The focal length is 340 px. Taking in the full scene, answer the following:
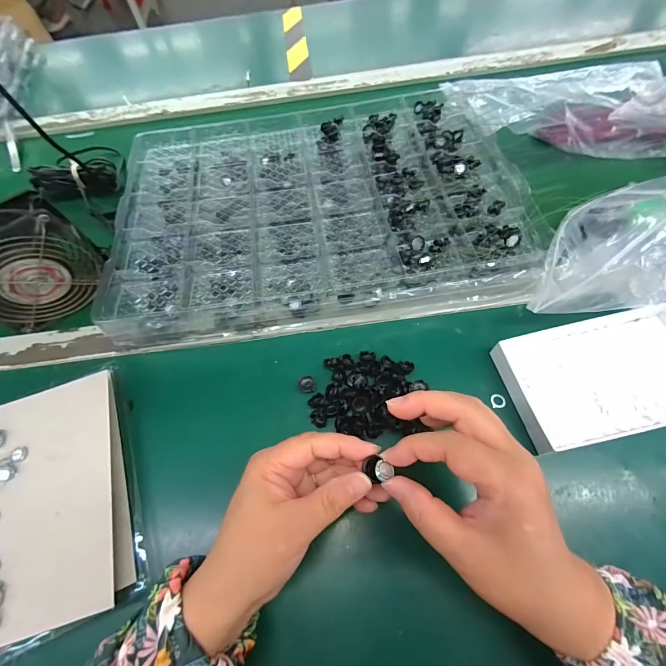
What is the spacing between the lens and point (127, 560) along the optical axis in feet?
0.865

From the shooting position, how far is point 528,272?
1.071 ft

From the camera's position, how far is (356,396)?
1.018 ft

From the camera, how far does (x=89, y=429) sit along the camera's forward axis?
11.67 inches

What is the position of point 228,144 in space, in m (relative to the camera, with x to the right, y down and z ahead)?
(-0.142, -0.258, 0.463)

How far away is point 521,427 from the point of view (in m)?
0.298

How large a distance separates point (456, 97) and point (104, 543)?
627 mm

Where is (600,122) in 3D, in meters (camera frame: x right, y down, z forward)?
(0.350, -0.276, 0.446)

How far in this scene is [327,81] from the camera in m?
0.586

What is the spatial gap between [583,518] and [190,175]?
542 mm

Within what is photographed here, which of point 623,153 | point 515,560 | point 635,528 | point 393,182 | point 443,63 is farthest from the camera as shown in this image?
point 443,63

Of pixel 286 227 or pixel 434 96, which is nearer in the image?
pixel 286 227

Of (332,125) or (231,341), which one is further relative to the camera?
(332,125)

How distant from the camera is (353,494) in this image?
20.0 centimetres

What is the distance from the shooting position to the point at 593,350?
0.319 m

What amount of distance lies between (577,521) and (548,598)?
0.435 ft

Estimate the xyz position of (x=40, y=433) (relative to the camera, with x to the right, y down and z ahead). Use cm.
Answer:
(-26.2, 9.0, 30.5)

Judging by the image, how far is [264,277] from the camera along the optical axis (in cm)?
34.9

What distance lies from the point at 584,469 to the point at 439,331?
0.540 ft

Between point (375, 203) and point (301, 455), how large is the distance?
297 mm

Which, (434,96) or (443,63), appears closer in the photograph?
(434,96)

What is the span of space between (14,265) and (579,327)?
1.821ft

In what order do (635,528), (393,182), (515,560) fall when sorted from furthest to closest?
(393,182) → (635,528) → (515,560)
